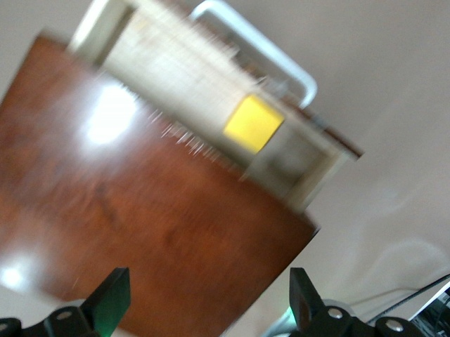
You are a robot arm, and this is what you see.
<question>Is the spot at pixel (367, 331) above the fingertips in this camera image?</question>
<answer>no</answer>
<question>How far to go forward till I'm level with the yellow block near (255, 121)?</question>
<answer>16.7 centimetres</answer>
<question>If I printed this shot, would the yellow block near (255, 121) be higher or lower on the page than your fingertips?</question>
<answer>higher</answer>
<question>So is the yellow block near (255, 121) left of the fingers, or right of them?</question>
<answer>right</answer>
